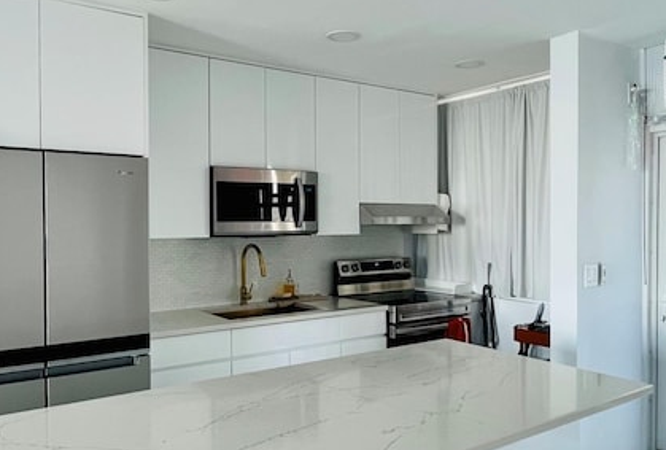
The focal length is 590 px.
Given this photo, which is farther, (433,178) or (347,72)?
(433,178)

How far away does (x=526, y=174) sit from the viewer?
14.1ft

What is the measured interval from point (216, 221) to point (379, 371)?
171cm

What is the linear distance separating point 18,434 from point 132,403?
0.35 m

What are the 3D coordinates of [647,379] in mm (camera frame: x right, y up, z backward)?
(1900, -945, -3714)

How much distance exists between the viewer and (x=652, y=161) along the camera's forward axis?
3669 millimetres

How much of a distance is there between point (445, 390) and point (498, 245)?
274 centimetres

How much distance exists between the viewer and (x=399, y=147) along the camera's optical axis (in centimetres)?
455

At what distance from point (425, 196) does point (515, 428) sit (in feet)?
10.7

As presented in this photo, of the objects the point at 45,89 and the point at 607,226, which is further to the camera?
the point at 607,226

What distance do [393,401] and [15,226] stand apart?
1.68 metres

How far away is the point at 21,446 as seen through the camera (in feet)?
4.46

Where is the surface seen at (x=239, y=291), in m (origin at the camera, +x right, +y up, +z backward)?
(-0.65, -0.46, -4.01)

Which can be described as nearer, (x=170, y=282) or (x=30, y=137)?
(x=30, y=137)

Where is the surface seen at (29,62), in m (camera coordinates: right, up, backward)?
(-1.30, 0.69, -2.45)

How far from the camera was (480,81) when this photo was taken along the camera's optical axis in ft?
14.4

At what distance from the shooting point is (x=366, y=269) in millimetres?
4688

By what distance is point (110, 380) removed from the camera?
2560 millimetres

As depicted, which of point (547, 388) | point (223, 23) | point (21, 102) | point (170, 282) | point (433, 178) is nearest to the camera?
point (547, 388)

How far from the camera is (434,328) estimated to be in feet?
13.5

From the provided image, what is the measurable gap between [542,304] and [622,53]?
162 cm

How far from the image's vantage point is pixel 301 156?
3.95 meters

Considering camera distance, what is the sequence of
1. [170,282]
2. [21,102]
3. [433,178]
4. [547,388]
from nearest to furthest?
[547,388], [21,102], [170,282], [433,178]
